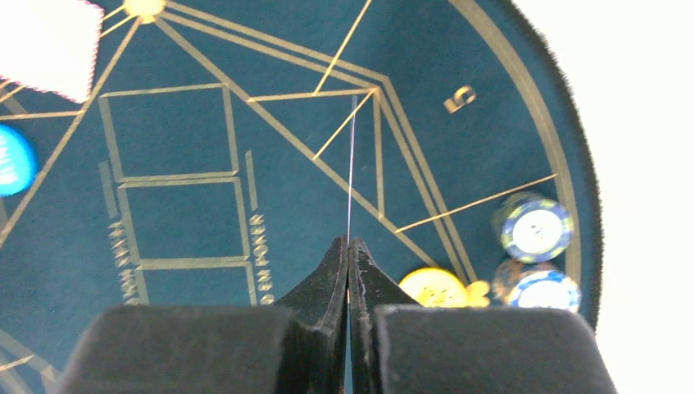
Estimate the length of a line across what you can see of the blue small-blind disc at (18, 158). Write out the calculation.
Real span ≈ 4.3 cm
Edges: (18, 133), (18, 192)
Span in pixels = 192 - 133 = 59 px
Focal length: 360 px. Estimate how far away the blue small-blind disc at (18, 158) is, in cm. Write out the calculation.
Depth = focal length * real span / span in pixels = 360 * 4.3 / 59 = 26.2 cm
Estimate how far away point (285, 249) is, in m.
0.255
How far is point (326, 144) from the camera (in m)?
0.235
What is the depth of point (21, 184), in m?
0.254
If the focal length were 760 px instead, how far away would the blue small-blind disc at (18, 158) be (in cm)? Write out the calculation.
Depth = focal length * real span / span in pixels = 760 * 4.3 / 59 = 55.4 cm
